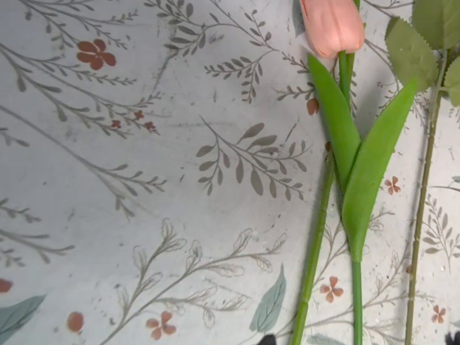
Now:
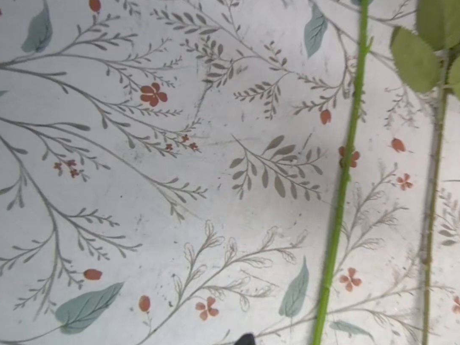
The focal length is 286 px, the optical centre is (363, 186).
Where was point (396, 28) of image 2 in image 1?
[394, 18]
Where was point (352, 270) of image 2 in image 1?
[333, 279]
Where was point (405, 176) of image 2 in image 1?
[393, 179]
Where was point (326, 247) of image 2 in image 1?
[306, 254]
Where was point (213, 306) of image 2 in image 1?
[169, 322]
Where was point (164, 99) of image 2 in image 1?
[112, 62]
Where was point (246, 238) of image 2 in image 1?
[214, 241]
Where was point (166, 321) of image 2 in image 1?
[105, 343]
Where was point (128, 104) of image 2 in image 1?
[58, 63]
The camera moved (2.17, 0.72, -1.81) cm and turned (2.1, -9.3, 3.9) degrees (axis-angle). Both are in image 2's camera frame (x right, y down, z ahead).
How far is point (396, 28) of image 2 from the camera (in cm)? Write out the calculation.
In image 1: (394, 18)
Lens distortion: small, but non-square pixels can throw off triangulation
Depth ≈ 22.6 cm
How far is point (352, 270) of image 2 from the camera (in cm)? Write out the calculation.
In image 1: (333, 279)
Lens distortion: small, but non-square pixels can throw off triangulation
Depth ≈ 19.3 cm
